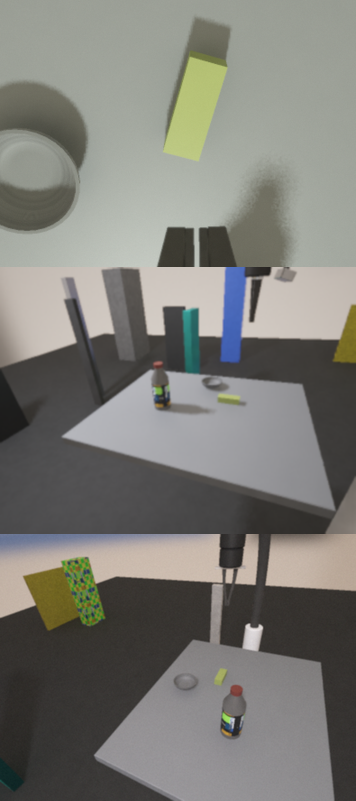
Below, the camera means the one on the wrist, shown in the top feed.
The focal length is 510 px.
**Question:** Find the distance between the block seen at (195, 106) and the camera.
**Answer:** 0.37 metres

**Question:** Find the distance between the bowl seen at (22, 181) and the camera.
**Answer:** 0.42 metres

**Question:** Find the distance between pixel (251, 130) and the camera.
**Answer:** 0.40 metres

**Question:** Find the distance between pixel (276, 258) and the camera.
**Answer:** 0.44 metres

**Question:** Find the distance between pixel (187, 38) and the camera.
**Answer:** 0.38 metres

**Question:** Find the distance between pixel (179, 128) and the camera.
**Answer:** 0.38 metres

